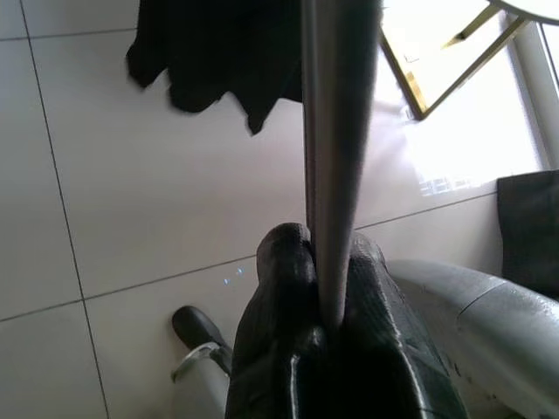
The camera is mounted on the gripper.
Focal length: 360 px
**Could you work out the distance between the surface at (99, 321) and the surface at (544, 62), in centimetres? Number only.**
133

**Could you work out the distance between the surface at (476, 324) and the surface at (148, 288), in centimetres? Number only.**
61

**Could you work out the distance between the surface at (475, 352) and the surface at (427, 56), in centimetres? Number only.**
85

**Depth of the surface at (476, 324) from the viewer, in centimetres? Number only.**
29

